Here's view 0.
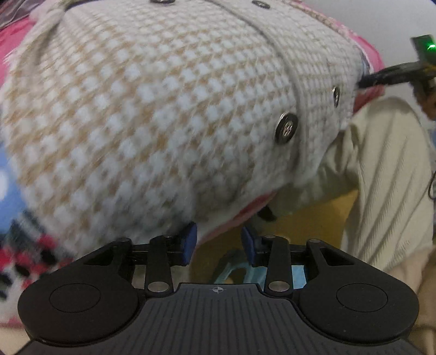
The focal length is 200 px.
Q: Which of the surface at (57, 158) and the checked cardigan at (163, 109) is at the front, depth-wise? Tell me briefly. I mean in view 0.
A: That would be the surface at (57, 158).
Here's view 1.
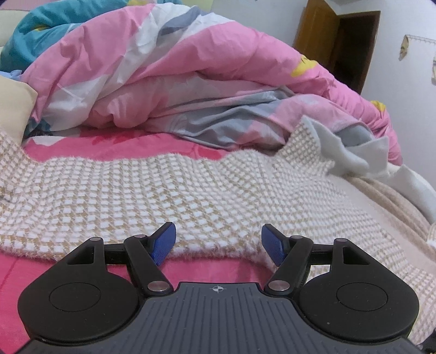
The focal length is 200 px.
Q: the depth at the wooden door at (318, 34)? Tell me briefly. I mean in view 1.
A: Somewhere near 1804 millimetres.
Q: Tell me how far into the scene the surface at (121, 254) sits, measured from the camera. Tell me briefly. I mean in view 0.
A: Estimated at 80 millimetres.
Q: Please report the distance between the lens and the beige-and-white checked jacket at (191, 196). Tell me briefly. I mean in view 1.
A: Its depth is about 220 millimetres.
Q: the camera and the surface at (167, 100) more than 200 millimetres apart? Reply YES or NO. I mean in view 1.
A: YES.
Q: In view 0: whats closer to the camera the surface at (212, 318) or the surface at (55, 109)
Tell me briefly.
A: The surface at (212, 318), I think.
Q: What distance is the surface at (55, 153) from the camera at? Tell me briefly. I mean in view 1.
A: The surface at (55, 153) sits about 228 millimetres away.
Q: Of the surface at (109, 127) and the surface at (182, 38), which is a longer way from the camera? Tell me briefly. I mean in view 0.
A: The surface at (182, 38) is deeper.
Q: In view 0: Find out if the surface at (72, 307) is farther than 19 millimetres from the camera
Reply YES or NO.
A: YES.
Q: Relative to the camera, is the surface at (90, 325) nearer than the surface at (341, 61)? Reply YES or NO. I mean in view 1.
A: YES.
